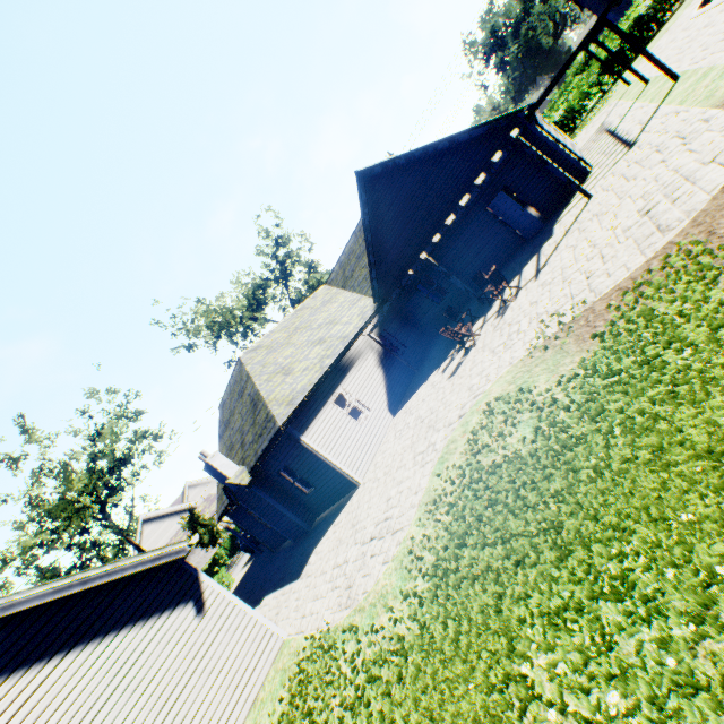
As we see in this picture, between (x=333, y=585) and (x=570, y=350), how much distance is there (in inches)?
291

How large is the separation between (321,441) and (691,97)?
14.3 m

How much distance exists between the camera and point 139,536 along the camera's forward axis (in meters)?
46.6

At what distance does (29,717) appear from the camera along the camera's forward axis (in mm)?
6613

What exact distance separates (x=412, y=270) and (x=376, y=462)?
7764mm

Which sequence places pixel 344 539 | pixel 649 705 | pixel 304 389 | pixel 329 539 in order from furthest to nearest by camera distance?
pixel 304 389 > pixel 329 539 > pixel 344 539 > pixel 649 705

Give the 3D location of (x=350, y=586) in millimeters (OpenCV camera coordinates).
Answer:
(-254, 4803, 7742)

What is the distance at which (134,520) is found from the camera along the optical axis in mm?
76312

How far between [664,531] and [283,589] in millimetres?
12538

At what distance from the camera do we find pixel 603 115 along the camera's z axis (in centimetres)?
1945

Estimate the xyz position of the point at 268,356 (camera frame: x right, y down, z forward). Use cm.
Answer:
(-468, -26, 1817)

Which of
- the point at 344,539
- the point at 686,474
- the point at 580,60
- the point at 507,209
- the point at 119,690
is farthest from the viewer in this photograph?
the point at 580,60

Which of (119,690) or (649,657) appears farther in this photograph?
(119,690)

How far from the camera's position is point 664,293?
5000mm

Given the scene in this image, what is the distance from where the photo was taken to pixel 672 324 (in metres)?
4.39

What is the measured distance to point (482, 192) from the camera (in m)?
15.2

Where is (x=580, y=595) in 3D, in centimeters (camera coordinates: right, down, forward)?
(193, 206, 320)

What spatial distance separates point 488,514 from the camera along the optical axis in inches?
202

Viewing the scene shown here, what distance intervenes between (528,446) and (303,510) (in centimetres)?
1220

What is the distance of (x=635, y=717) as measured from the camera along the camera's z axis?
7.83ft

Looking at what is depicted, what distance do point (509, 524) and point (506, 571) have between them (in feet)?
2.06

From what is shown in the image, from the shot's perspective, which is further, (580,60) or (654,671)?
(580,60)

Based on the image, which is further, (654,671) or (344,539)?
(344,539)
